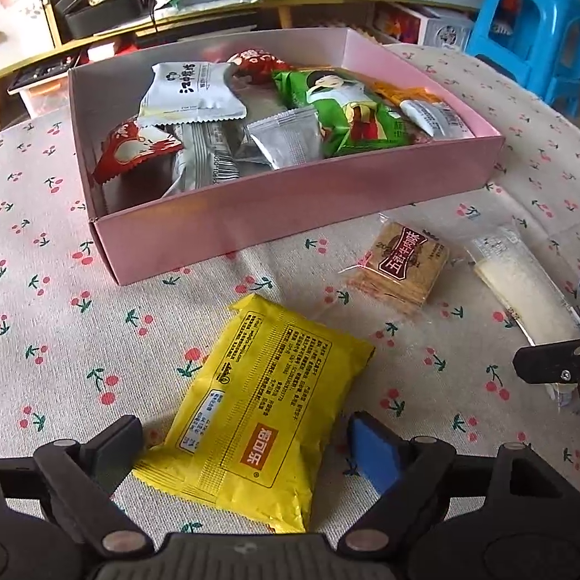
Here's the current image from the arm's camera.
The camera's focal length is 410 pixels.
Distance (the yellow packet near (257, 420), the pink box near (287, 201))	0.104 m
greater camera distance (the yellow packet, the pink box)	the pink box
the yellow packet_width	0.052 m
